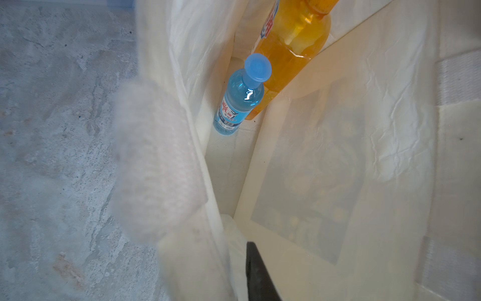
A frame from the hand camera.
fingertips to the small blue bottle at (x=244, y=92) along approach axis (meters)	0.15
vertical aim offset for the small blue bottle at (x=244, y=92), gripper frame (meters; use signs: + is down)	-0.06
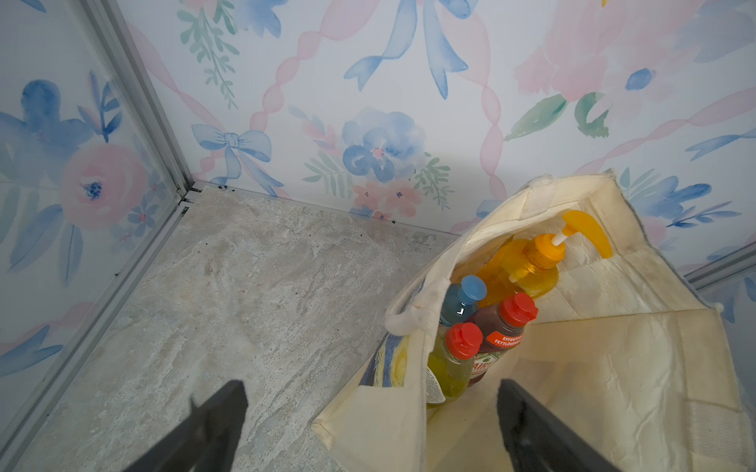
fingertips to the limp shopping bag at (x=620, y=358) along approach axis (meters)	0.14
